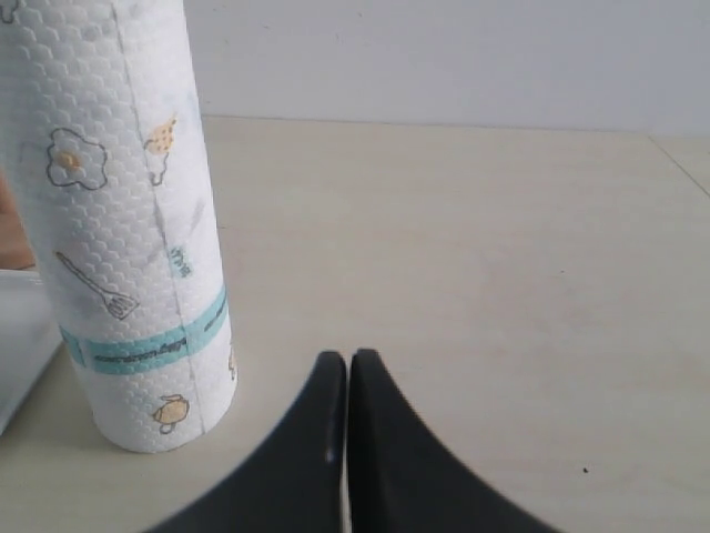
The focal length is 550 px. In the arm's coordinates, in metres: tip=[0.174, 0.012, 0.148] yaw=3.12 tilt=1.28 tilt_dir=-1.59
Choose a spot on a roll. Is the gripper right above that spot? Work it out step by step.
Roll: at (121, 212)
Spot straight below the gripper: below the image
Offset right in the image ≈ -0.089 m
Offset up in the image ≈ 0.105 m
Image right, in the arm's axes = (cos(yaw), sin(yaw)) = (cos(3.12), sin(3.12)) = (-1.000, 0.022)
Image up, in the arm's axes = (-sin(yaw), cos(yaw)) = (-0.022, -1.000)
Move = offset right * image right + offset up * image up = -0.089 * (-1.000, 0.022) + 0.105 * (-0.022, -1.000) = (0.087, -0.107) m
Target = tip + move = (0.174, 0.012) + (0.087, -0.107) = (0.261, -0.095) m
Distance to move = sqrt(0.087^2 + (-0.107)^2) = 0.138 m
Lined up (within 0.02 m)? 0.138 >= 0.02, so no
